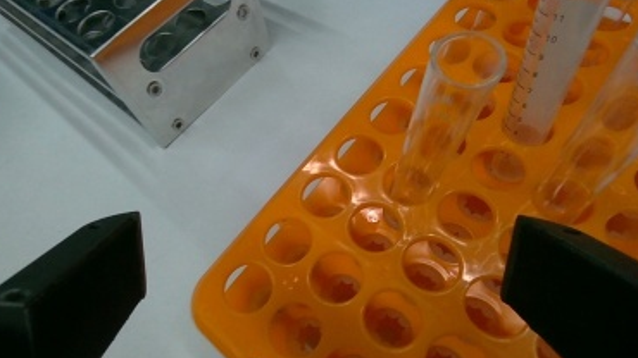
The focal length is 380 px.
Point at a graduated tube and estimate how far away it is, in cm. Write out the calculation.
Location: (552, 67)
Edge pixels: (526, 48), (574, 70)
Size in pixels = sqrt((574 - 526)^2 + (70 - 48)^2) = 53 px
True size ≈ 1.6 cm
Depth = focal length * true size / size in pixels = 380 * 1.6 / 53 = 11.5 cm
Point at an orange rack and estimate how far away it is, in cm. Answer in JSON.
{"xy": [216, 320], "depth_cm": 13.0}
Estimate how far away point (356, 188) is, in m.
0.143
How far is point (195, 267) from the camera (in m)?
0.194
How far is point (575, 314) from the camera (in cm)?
7.1
